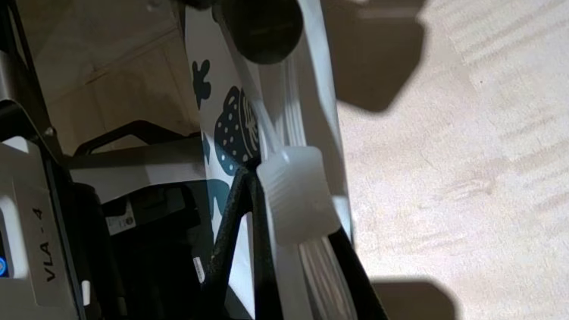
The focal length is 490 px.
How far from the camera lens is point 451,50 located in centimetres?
25.2

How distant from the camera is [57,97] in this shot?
1.24 meters

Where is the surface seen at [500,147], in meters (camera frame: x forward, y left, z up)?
(0.236, -0.098, 0.005)

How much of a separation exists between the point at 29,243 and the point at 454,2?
0.32 metres

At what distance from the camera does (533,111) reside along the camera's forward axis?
23.7cm

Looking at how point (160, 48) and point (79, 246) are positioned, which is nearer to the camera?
point (79, 246)

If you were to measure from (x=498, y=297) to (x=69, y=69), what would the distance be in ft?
4.12

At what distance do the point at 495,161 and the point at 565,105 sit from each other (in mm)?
39

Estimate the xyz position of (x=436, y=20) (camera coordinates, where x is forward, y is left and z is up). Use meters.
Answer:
(0.257, -0.075, 0.070)

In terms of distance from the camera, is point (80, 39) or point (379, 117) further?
point (80, 39)

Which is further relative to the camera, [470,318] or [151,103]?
[151,103]

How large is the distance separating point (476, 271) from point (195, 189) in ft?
2.13

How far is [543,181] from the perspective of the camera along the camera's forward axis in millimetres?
228

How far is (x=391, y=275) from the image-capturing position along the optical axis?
0.748ft

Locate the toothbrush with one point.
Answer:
(303, 204)

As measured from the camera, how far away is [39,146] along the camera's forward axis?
420 mm

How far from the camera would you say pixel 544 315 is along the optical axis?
0.705 feet

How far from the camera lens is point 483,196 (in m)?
0.23
